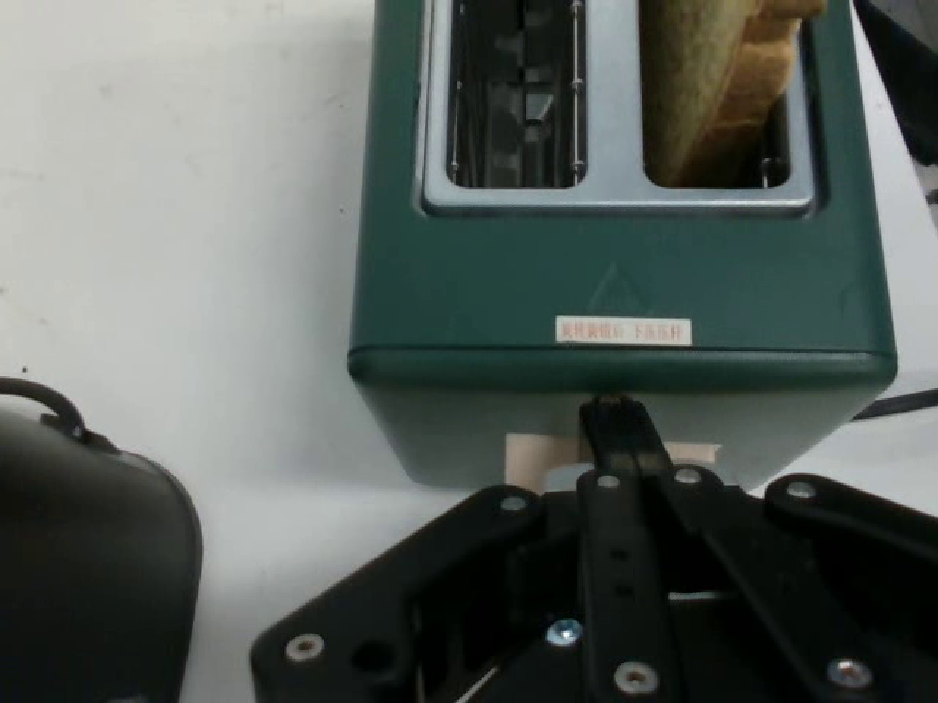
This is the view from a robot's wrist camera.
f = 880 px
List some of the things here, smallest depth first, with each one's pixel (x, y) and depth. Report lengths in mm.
1. green toaster: [521, 262]; 207 mm
2. bread slice: [714, 72]; 224 mm
3. black container: [100, 547]; 269 mm

